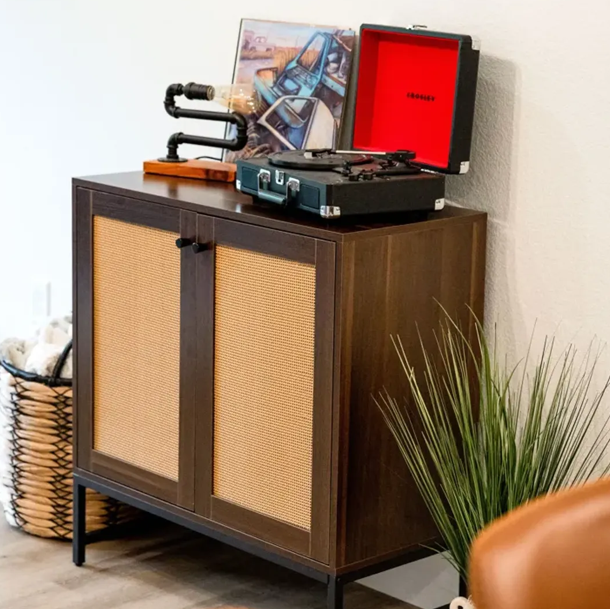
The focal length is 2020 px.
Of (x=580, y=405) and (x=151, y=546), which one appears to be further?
(x=151, y=546)

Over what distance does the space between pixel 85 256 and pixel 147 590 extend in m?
0.75

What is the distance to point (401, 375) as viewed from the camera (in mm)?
3777

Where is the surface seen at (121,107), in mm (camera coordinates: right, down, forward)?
(-477, -511, 5256)

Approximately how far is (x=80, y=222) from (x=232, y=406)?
2.20 feet

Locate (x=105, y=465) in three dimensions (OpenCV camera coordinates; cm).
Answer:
(-44, 36, 448)

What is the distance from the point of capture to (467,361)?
400 cm

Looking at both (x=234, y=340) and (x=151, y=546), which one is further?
(x=151, y=546)

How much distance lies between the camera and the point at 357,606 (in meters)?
4.42

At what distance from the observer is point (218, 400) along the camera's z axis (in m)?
4.00

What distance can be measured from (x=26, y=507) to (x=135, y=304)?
0.86m

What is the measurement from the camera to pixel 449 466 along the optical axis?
361 cm

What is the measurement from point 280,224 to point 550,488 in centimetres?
68

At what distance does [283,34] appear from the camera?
4.49m

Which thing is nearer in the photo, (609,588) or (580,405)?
(609,588)

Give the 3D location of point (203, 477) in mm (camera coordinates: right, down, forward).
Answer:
(-206, 350, 4096)

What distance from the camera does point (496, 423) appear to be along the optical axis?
3521 millimetres

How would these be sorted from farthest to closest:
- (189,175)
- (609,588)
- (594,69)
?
(189,175) > (594,69) > (609,588)

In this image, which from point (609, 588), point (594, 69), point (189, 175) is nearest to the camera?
point (609, 588)

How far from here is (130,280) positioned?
4.24m

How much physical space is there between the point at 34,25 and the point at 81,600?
1.86 metres

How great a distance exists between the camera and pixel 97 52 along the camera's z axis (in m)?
5.31

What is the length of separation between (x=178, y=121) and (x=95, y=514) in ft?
3.27
